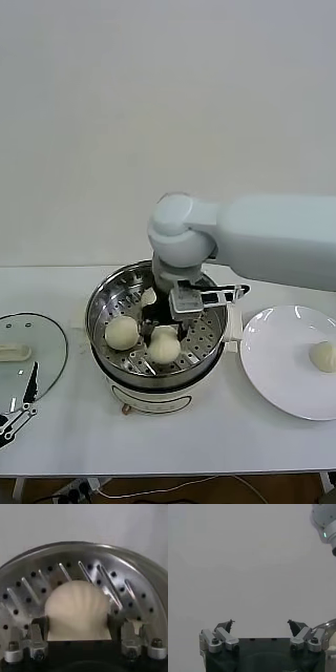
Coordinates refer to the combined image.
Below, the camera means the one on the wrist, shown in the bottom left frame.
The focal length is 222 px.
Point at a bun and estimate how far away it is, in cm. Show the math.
Pixel: (78, 604)
Edge pixels: (44, 610), (109, 609)
Size in the image = sqrt((109 - 44)^2 + (610 - 609)^2) = 65 px
True size: about 7.0 cm
Distance = focal length * true size / size in the image = 222 * 7.0 / 65 = 23.9 cm
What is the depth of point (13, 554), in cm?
42.6
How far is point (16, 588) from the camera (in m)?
0.27
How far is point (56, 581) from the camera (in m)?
0.27
